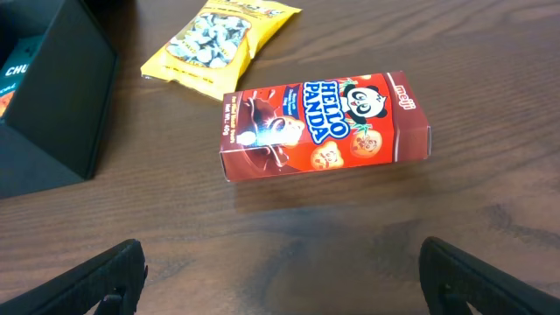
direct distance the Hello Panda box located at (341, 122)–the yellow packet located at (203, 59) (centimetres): 16.3
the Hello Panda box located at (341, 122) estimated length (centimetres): 13.7
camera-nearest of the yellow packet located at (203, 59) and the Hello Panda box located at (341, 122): Hello Panda box
